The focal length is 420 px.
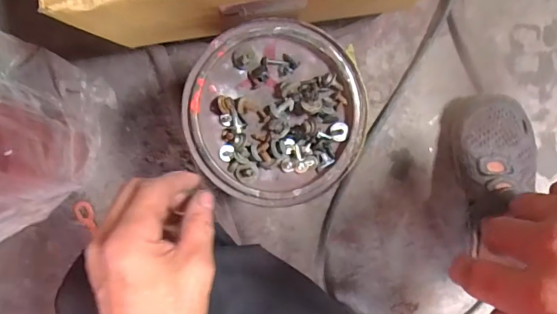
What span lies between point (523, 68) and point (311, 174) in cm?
39.2

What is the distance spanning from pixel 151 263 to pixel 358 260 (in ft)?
1.283

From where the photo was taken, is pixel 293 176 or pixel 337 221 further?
pixel 337 221

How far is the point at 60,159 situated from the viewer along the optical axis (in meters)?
0.384

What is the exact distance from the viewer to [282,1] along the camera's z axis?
42.2cm

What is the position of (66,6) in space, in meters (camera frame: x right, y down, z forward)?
(-0.163, -0.115, 0.324)

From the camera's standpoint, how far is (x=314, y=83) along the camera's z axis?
38.8 centimetres

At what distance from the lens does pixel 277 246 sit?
1.901ft

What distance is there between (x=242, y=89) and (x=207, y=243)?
15.2 cm

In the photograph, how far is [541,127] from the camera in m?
0.598

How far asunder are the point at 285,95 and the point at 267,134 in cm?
4.0

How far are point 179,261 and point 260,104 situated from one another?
0.170 m

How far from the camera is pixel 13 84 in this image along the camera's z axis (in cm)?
41.9

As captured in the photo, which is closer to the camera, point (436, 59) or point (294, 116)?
point (294, 116)

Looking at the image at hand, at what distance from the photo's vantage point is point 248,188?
0.385 metres

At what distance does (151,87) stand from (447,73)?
15.62 inches

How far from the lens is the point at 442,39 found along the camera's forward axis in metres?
0.574

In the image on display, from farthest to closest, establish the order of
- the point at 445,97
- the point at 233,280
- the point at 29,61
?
the point at 445,97, the point at 29,61, the point at 233,280

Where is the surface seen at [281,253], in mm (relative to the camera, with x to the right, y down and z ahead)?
(4, 132, 580)

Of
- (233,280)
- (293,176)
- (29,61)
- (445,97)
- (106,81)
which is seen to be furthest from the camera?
(445,97)

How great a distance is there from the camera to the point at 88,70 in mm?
534

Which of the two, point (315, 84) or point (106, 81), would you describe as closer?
point (315, 84)

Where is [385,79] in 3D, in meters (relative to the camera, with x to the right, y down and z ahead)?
(0.147, -0.106, 0.580)
